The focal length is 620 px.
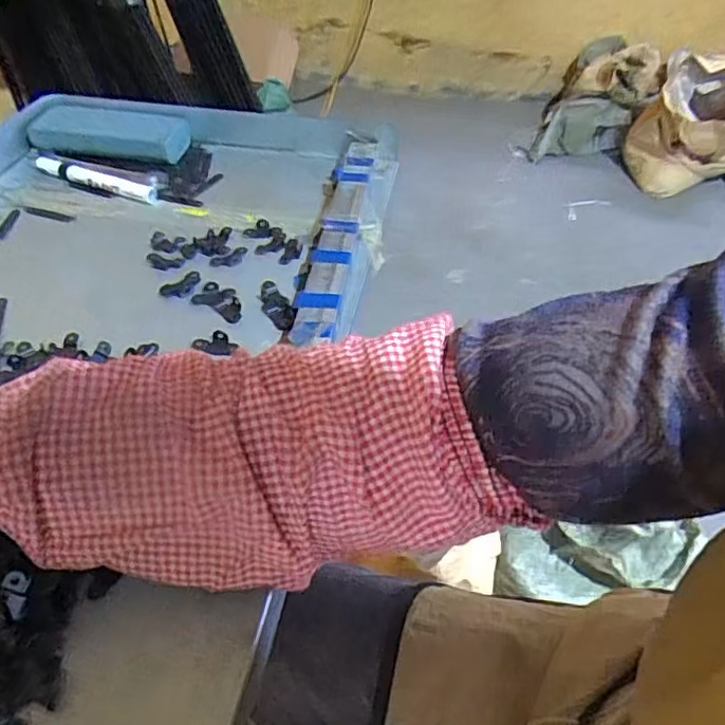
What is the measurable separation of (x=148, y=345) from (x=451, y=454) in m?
0.259

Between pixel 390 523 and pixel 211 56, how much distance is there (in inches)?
67.38

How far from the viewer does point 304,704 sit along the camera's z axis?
48.8 cm

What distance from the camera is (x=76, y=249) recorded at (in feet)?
1.764

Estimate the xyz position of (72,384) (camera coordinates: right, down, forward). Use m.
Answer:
(-0.134, 0.010, 0.285)

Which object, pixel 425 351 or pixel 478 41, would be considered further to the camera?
pixel 478 41

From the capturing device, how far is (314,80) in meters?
2.591

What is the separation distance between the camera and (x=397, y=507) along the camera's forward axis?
0.290 metres

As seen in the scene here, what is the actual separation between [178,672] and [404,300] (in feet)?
4.678

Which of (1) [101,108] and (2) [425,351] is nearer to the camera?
(2) [425,351]

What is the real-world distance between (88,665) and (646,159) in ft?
7.473

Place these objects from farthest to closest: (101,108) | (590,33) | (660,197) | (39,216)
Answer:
(590,33) → (660,197) → (101,108) → (39,216)

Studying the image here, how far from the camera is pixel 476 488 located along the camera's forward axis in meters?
0.285

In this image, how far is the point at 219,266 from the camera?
0.517 meters

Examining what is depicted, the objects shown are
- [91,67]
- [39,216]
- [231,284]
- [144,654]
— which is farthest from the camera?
[91,67]

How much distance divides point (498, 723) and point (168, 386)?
350mm

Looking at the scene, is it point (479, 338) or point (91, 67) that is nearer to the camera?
point (479, 338)

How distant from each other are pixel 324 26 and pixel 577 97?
3.253 feet

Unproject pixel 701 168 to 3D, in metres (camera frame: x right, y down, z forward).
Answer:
(1.169, -0.669, 2.129)

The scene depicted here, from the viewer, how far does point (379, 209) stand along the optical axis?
58.9cm

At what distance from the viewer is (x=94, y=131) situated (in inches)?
25.37

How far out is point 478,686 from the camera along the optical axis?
1.506 ft

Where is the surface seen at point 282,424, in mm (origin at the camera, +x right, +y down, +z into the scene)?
(-36, 28, 281)
